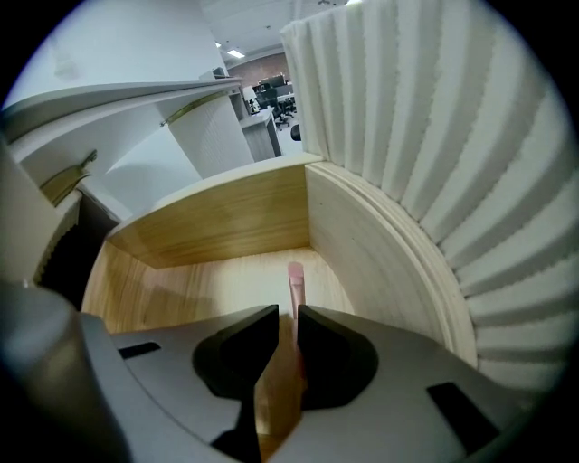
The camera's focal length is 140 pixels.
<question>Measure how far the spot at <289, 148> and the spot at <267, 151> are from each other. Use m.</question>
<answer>around 1.0 m</answer>
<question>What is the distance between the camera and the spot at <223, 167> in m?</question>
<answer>around 0.5 m</answer>
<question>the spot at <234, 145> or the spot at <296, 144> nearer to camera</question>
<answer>the spot at <234, 145></answer>
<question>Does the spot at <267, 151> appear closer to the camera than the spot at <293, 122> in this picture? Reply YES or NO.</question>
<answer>YES</answer>
